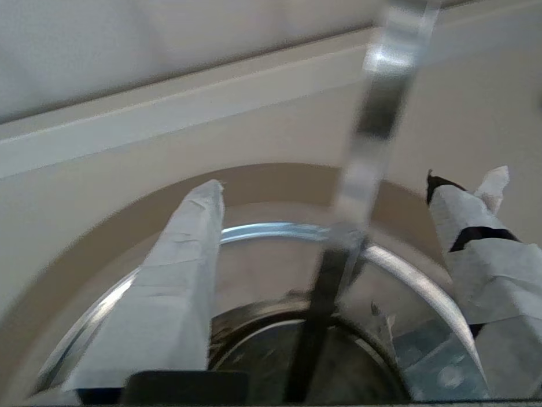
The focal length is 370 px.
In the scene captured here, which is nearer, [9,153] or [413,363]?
[413,363]

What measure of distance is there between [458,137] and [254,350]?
174 mm

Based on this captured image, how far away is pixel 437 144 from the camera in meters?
0.224

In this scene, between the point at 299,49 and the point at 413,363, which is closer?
the point at 413,363

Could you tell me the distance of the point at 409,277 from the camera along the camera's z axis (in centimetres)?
18.5

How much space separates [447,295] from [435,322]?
0.049 ft

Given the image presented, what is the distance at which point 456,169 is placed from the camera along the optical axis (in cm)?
21.5

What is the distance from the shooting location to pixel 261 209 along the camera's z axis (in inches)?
8.35

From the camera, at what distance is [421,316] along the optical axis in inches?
7.14

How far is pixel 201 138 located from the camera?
10.10 inches

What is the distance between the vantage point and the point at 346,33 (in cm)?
24.8

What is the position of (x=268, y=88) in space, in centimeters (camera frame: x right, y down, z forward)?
(-0.2, -7.7, 25.3)

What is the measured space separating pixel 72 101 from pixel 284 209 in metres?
0.164

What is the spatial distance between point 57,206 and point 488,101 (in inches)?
11.28

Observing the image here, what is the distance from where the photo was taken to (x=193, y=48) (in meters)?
0.246

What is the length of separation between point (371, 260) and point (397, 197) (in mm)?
40

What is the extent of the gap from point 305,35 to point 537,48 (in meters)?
0.162

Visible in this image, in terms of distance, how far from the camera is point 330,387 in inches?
6.85

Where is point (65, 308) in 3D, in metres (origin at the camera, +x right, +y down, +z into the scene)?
(-0.110, 0.057, 0.207)

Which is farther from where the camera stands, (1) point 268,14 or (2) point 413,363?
(1) point 268,14

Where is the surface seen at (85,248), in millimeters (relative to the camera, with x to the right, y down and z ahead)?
(-108, 26, 227)
